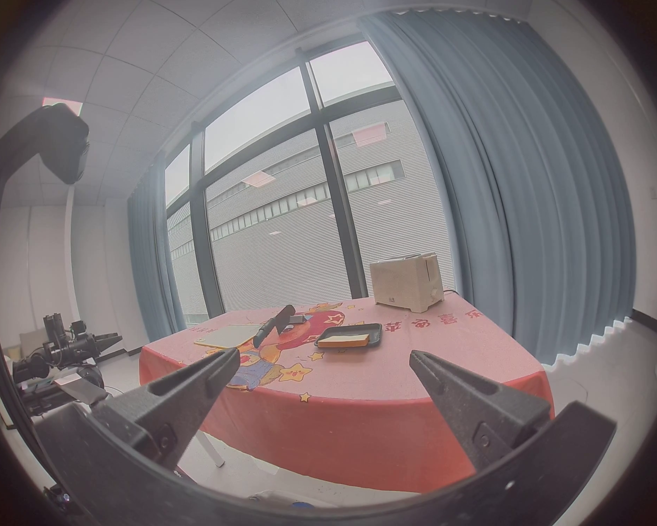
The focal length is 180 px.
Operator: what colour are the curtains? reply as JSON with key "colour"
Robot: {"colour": "blue-grey"}
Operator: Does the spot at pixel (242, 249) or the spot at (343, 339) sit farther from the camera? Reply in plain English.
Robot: The spot at pixel (242, 249) sits farther back.
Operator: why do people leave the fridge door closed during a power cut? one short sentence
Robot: Keeping it shut holds the cold air in, so the food stays safe for longer.
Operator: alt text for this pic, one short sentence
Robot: Fisheye view from a robot gripper facing a table with kitchen items in front of a large window.
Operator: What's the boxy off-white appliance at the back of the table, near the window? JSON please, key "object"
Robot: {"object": "toaster"}
